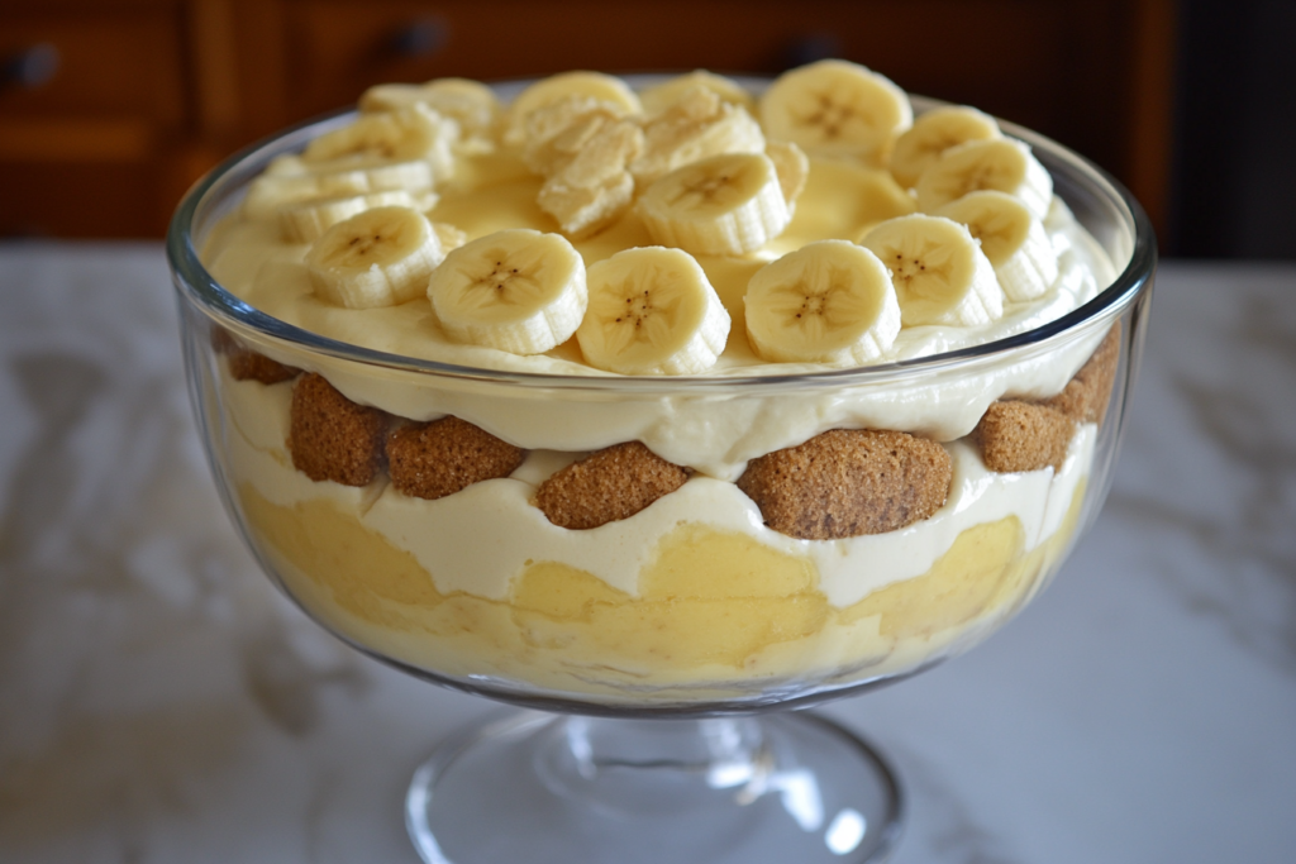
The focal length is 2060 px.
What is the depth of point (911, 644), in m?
0.440
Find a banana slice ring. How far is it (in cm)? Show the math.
Pixel: (652, 315)
Opposite edges: (590, 305), (729, 327)
Size in the image = √((729 - 590)² + (327 - 305)²) = 141 px
Real size ≈ 3.0 cm
Depth = focal length × real size / size in the image = 2060 × 3.0 / 141 = 43.8 cm
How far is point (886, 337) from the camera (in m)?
0.430
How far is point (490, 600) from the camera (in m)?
0.423
